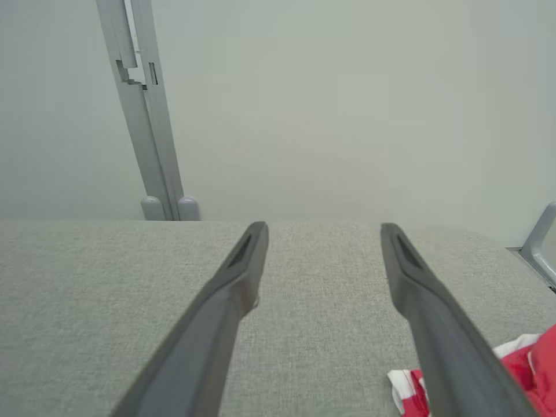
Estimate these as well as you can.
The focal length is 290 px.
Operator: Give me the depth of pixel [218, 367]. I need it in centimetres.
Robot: Its depth is about 6.8 centimetres.
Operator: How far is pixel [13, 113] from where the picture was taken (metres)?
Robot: Estimated at 0.546 metres.
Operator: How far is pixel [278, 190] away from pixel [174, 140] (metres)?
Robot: roughly 0.223 metres
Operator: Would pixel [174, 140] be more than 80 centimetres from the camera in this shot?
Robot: No
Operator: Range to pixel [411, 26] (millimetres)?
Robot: Somewhere near 459 millimetres.
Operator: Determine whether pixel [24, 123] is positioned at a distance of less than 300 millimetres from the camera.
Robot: No
